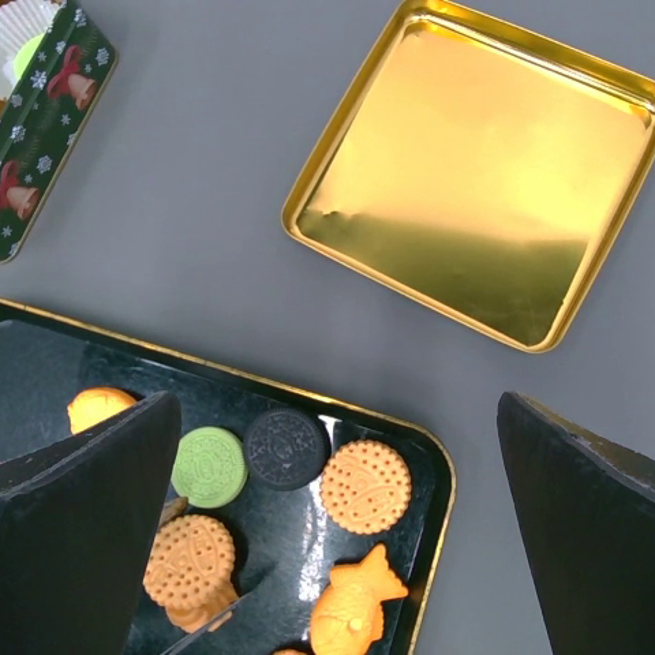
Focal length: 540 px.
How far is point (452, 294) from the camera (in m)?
0.303
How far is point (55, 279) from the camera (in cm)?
34.0
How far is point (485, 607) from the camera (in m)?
0.277
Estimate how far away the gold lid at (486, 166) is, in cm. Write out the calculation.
Physical size ≈ 17.9 cm
Endpoints: (344, 95), (619, 233)
Size in the image = √((619 - 344)² + (233 - 95)²) = 308 px
Distance = focal length · physical size / size in the image = 540 · 17.9 / 308 = 31.4 cm
